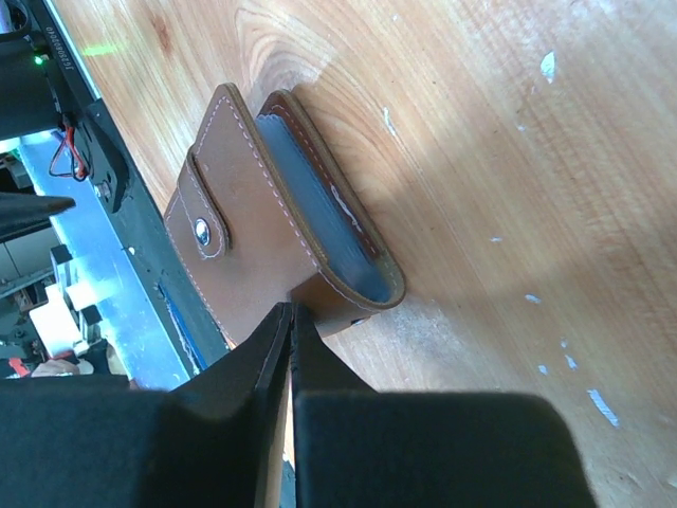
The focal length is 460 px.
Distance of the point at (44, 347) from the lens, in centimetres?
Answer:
90.0 centimetres or so.
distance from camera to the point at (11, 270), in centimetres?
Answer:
The camera is 345.6 centimetres from the point at (11, 270).
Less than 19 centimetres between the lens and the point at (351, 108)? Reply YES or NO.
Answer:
YES
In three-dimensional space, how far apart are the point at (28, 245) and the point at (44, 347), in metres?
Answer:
Somewhere around 3.291 metres.
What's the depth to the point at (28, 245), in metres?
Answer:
3.547 metres.
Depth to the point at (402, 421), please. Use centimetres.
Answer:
The camera is 3.3 centimetres from the point at (402, 421).
